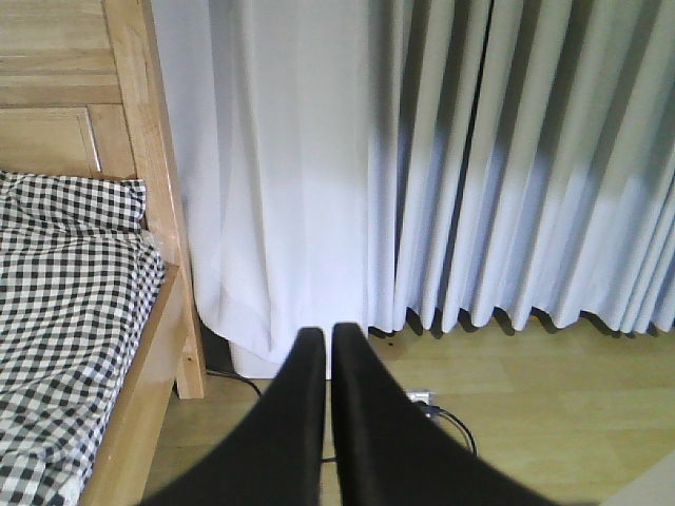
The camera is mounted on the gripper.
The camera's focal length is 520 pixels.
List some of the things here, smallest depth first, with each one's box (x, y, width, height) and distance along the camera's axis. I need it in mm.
1. checkered bedding: [0, 171, 165, 334], 815 mm
2. wooden bed: [0, 0, 205, 506], 924 mm
3. white curtain: [154, 0, 521, 375], 1117 mm
4. black cable: [433, 406, 45, 50], 1273 mm

